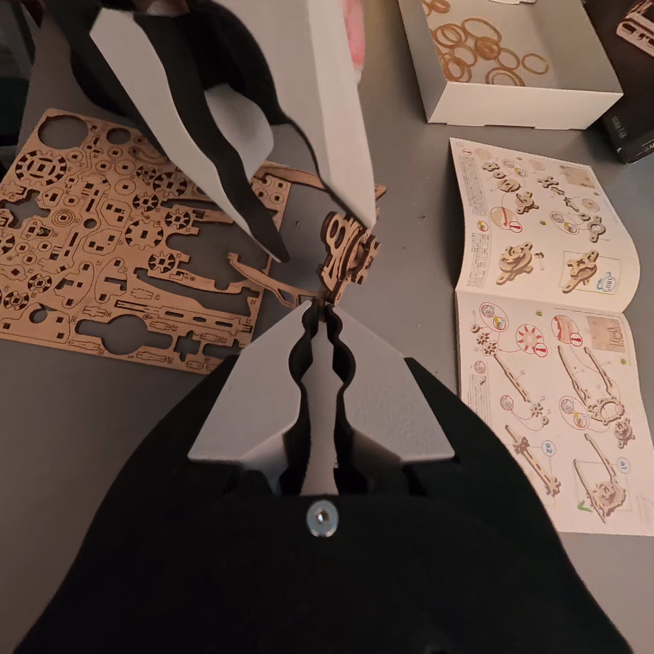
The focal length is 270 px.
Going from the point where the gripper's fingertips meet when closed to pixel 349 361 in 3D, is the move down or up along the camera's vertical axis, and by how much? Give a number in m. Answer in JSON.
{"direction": "down", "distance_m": 0.025}

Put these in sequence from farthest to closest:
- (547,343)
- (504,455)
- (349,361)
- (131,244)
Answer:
(547,343)
(131,244)
(349,361)
(504,455)

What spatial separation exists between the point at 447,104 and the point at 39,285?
325mm

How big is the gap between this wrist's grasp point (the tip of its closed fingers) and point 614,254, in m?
0.235

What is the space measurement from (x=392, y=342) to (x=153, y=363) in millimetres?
151

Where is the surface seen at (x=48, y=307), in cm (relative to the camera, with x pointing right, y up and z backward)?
(-16.7, 1.2, -16.5)

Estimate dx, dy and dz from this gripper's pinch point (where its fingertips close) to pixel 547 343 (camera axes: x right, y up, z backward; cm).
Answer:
(16.4, -2.5, -4.9)

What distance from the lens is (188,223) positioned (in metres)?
0.191

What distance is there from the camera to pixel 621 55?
0.247 m

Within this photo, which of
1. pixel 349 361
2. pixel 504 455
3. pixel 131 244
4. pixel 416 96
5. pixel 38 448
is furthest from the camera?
pixel 416 96

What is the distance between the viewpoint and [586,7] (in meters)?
0.269

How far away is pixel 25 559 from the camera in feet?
0.443

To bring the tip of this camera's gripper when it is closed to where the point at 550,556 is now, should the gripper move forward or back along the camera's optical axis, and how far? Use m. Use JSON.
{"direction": "back", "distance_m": 0.105}

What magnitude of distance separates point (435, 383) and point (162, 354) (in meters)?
0.155

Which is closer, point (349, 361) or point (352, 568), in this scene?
point (352, 568)

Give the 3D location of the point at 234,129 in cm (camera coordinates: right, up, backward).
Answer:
(-4.3, 9.2, -12.7)

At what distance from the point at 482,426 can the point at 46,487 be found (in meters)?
0.209

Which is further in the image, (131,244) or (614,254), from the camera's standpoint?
(614,254)

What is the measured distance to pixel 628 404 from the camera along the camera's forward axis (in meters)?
0.199

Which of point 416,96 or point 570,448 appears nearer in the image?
point 570,448

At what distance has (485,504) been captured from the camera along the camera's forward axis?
5.6 centimetres

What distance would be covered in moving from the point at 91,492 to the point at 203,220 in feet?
0.564

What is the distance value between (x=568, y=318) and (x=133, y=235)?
0.319 metres

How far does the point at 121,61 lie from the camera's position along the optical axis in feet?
0.322

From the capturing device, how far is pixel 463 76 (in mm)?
266

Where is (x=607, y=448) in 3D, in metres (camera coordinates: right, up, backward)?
(0.192, -0.083, -0.188)

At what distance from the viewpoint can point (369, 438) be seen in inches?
2.68
